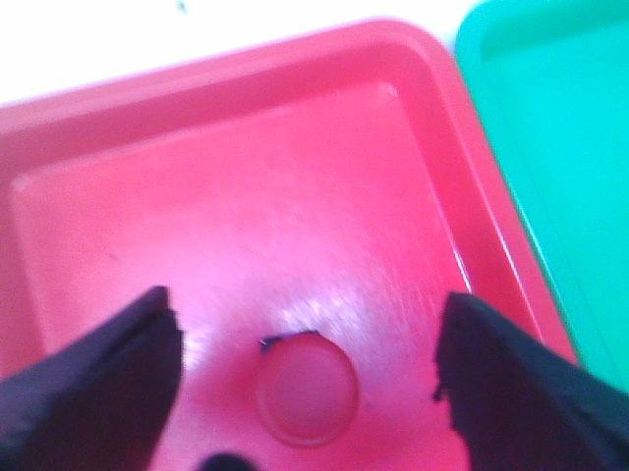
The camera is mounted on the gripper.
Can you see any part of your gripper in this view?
Yes, its dark fingers.
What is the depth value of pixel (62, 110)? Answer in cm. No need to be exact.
23 centimetres
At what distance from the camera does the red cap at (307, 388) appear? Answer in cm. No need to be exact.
17 centimetres
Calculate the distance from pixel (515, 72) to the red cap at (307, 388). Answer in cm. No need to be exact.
23 centimetres
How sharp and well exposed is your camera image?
It is rather blurry, with a washed-out bright background and glare on the shiny surface.
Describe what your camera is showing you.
A pinkish-red tray fills most of the view, with a round red object lying in it between two dark, blurry gripper fingers. Part of a green tray is visible on the right, and the surface behind the trays is bright white.
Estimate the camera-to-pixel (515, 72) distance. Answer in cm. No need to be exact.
29 centimetres
